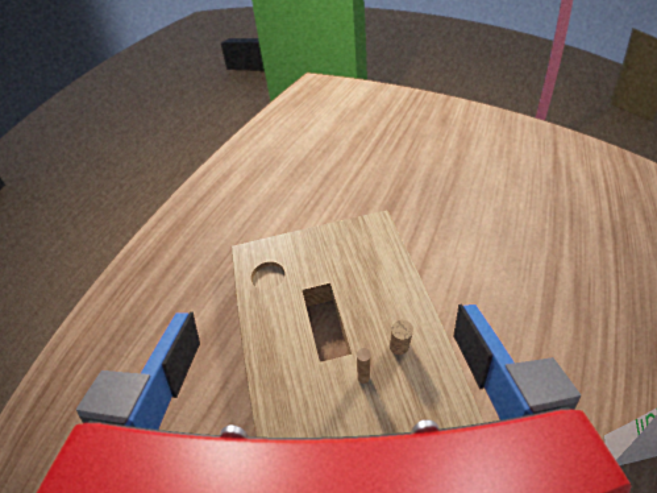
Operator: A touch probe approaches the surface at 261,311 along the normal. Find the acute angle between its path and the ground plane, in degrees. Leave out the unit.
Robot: 90
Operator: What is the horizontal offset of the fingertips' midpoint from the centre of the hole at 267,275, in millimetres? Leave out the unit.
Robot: 63
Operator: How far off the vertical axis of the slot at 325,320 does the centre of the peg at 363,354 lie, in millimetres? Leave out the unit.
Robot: 32
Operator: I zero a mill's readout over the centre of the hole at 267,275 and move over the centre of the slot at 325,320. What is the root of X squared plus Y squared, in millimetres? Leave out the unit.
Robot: 39
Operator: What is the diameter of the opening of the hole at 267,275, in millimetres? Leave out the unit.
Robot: 17
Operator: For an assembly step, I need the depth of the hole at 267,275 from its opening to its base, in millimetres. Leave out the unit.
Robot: 4
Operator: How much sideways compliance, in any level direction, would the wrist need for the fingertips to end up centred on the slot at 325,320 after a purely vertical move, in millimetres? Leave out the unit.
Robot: 28
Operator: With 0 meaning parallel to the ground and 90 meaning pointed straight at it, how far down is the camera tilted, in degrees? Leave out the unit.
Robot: 49
